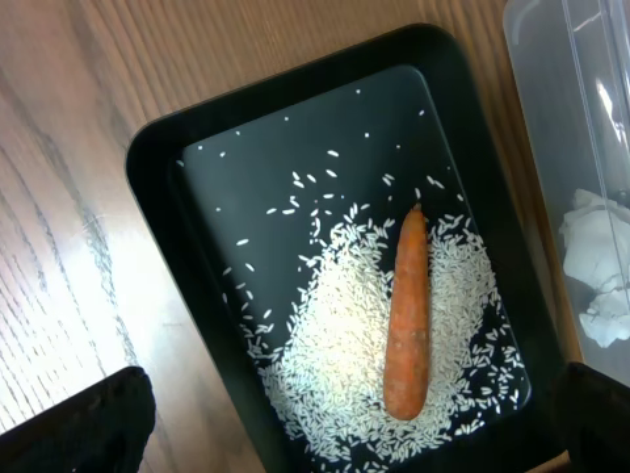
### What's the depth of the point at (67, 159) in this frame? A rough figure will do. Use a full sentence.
In this image, the depth of the point at (67, 159) is roughly 26 cm.

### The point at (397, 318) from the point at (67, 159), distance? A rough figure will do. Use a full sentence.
The point at (397, 318) and the point at (67, 159) are 21 cm apart.

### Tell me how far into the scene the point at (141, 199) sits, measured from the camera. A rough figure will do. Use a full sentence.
Along the camera's viewing axis, the point at (141, 199) is 23 cm out.

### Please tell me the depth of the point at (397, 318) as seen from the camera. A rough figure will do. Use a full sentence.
From where the picture was taken, the point at (397, 318) is about 26 cm away.

